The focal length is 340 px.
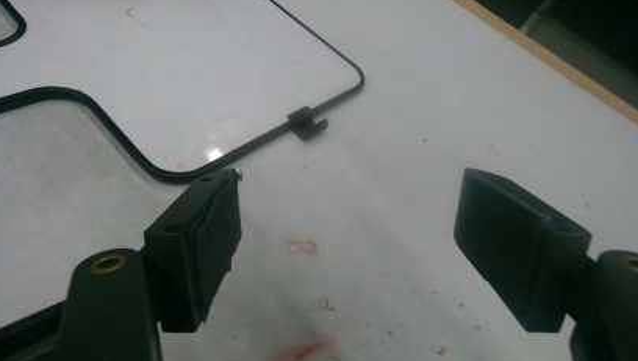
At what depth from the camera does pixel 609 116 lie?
0.319 meters

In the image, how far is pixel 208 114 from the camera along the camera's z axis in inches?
7.25

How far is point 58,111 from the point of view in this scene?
163mm

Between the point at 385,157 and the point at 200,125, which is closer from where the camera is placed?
the point at 200,125

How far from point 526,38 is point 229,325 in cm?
44.3

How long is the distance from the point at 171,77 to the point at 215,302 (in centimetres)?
12.9

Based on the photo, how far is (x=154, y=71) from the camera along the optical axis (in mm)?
191

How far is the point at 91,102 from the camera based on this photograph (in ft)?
0.549

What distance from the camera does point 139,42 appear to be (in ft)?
0.659

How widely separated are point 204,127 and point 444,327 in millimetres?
153

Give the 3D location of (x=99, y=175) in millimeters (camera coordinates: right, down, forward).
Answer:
(-97, -2, 150)

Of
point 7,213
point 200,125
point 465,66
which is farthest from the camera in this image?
point 465,66

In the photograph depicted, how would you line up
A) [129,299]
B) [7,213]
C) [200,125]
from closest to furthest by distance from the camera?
[129,299] → [7,213] → [200,125]

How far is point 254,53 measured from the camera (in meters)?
0.225

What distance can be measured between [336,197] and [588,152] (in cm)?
23.4

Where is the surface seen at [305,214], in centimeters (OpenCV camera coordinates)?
(-0.6, 1.7, 16.8)

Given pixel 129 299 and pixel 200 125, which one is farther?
pixel 200 125

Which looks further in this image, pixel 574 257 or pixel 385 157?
pixel 385 157

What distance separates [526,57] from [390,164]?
0.255 m

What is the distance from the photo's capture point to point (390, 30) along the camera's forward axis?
30.2cm

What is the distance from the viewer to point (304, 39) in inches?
9.88

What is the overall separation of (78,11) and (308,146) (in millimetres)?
160

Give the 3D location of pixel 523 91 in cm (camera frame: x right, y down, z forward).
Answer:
(18.4, -8.0, 30.3)
